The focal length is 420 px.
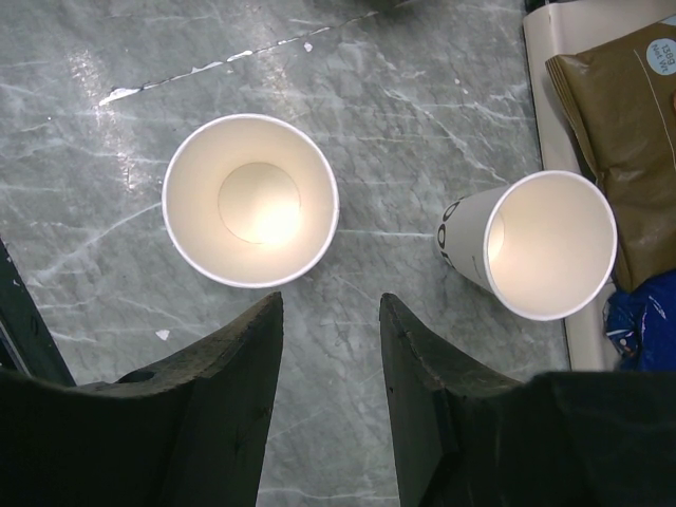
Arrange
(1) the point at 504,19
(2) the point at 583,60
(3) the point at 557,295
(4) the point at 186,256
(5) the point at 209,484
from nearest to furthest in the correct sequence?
(5) the point at 209,484, (4) the point at 186,256, (3) the point at 557,295, (2) the point at 583,60, (1) the point at 504,19

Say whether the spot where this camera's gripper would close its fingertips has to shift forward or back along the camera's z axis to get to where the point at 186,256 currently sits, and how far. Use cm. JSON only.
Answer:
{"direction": "forward", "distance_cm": 5.7}

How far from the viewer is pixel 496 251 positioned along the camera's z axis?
35.4 centimetres

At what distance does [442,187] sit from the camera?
34.2cm

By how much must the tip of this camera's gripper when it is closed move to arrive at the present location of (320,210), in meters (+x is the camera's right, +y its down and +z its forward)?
(-0.010, -0.043, 0.102)

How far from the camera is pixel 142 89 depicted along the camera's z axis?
29.6cm

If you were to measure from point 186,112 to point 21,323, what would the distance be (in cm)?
19.6

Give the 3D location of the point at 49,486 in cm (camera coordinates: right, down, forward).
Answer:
(-2.8, 2.3, 3.9)

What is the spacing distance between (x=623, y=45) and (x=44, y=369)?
0.485m

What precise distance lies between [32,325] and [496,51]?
16.45 inches

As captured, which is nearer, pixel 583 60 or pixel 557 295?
pixel 557 295

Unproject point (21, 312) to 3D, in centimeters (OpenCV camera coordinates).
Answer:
(-23.7, 4.5, 30.0)

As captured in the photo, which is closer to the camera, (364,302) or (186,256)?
(186,256)

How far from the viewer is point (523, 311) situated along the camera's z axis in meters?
0.244

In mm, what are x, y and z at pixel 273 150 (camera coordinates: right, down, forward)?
(-47, -65, 267)

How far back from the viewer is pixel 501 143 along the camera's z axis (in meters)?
0.346

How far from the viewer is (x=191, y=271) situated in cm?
31.5

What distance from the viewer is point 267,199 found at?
31.7cm

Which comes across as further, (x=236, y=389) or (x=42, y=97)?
(x=42, y=97)

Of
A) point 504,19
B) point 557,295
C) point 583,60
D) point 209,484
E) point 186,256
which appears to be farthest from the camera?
point 504,19

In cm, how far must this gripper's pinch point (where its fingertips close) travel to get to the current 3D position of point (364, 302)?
19.5

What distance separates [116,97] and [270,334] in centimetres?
25.6

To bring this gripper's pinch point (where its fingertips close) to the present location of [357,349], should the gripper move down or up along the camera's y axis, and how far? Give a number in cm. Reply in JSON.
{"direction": "down", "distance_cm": 6.3}

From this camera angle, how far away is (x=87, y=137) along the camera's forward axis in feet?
0.961

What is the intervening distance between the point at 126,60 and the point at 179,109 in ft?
0.156

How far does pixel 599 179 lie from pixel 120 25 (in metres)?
0.367

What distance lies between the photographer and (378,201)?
33.4 centimetres
